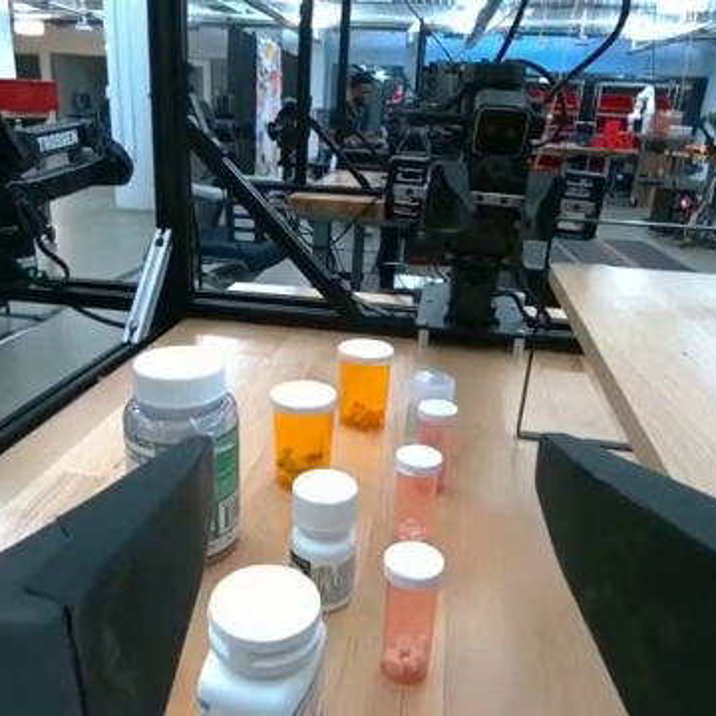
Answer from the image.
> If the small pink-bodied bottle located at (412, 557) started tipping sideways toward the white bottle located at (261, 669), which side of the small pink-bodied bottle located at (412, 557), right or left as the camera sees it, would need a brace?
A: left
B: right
A
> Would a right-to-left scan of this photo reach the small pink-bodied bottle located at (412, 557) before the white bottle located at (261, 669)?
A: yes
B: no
A
